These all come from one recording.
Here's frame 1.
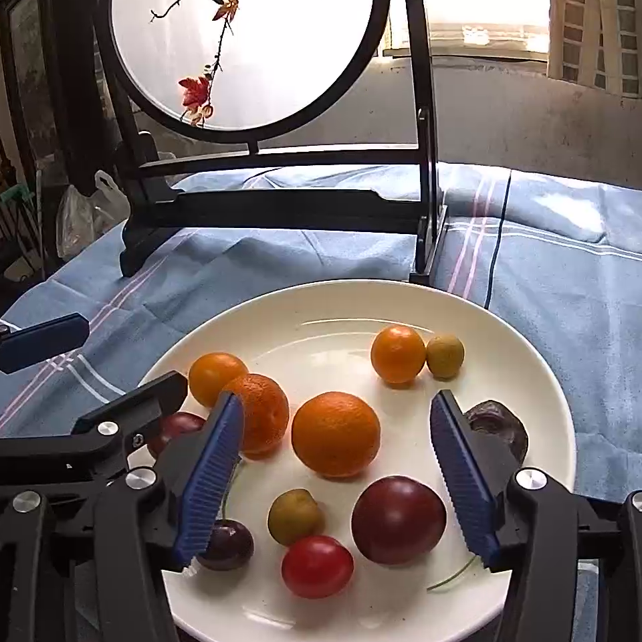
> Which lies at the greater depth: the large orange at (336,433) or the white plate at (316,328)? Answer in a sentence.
The white plate is deeper.
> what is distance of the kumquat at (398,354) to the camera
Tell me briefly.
About 9.5 inches.
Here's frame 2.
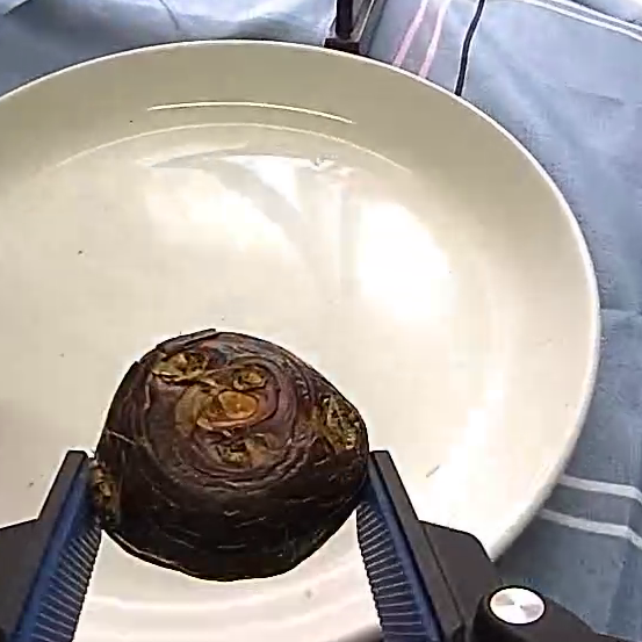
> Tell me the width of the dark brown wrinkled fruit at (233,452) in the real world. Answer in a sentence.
That'd be about 1.7 inches.
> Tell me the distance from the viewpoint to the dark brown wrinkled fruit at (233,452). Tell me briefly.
Roughly 4.1 inches.
